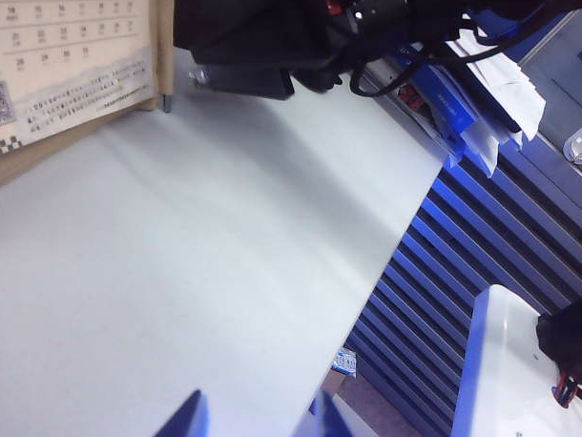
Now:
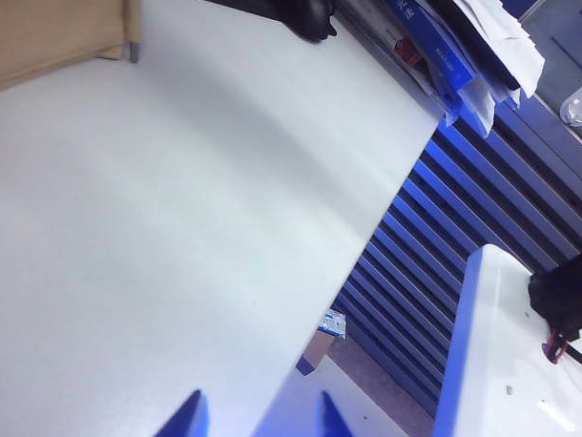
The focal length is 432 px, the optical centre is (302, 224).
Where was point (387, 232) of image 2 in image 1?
[398, 269]
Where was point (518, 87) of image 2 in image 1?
[519, 130]
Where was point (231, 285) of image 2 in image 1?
[243, 329]
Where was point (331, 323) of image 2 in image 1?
[341, 361]
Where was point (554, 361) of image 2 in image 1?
[565, 405]
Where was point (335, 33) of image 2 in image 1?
[341, 82]
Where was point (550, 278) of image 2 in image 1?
[558, 320]
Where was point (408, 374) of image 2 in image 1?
[422, 415]
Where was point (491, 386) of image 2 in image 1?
[502, 430]
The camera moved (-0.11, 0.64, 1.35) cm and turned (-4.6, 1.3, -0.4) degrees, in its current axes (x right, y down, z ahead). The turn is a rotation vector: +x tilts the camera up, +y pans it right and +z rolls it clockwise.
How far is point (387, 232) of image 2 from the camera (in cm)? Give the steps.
Match in image 1: (398, 269)
Lens distortion: small
With the camera's turn undone = (398, 269) rotated by (4.6, -1.3, 0.4) degrees = (387, 235)
Disparity in y = 235 - 232 = 3 px, too small to triangulate
Depth ≈ 103.9 cm
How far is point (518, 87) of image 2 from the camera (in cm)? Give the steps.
Match in image 1: (519, 130)
Lens distortion: small
With the camera's turn undone = (519, 130) rotated by (4.6, -1.3, 0.4) degrees = (512, 96)
Disparity in y = 96 - 87 = 9 px, too small to triangulate
Depth ≈ 51.4 cm
